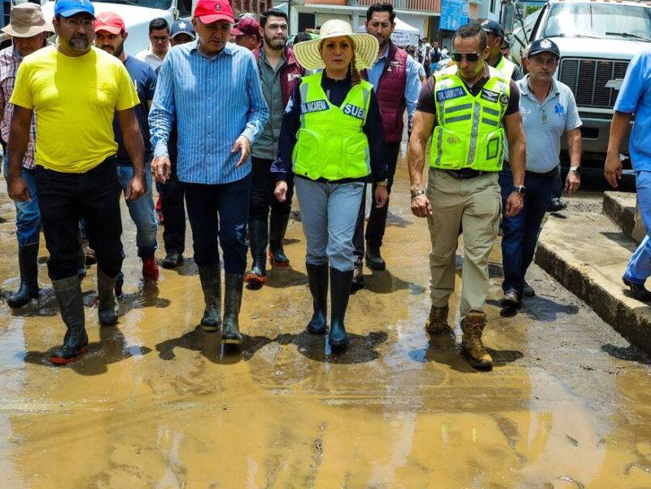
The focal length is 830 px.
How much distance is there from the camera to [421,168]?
481 cm

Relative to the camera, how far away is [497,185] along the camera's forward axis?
193 inches

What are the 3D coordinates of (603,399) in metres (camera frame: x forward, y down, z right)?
(4.42, 0.80, 1.44)

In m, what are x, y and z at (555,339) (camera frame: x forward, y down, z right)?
(5.34, 0.60, 1.44)

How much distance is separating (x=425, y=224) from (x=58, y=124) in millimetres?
4638

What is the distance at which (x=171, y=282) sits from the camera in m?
6.18

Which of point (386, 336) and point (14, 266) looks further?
point (14, 266)

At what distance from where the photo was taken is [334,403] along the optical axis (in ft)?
13.7

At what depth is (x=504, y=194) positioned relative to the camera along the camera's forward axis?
600 centimetres

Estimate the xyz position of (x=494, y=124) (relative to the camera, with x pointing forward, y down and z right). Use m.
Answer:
(4.75, -0.68, 0.95)

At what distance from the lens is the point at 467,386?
14.7 feet

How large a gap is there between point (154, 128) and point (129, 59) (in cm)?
159

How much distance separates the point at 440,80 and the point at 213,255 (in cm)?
169

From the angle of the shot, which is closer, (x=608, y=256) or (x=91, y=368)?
(x=91, y=368)

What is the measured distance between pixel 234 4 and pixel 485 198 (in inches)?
566

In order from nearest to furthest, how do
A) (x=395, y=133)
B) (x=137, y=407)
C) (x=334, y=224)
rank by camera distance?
(x=137, y=407) < (x=334, y=224) < (x=395, y=133)

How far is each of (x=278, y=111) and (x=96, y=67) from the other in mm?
1971

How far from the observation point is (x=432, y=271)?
5.12 m

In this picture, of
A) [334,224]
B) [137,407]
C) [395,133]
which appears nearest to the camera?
[137,407]

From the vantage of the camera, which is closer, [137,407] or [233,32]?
[137,407]

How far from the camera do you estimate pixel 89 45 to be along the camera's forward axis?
4439mm

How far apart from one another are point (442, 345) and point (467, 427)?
44.6 inches

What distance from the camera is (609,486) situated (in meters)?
3.50
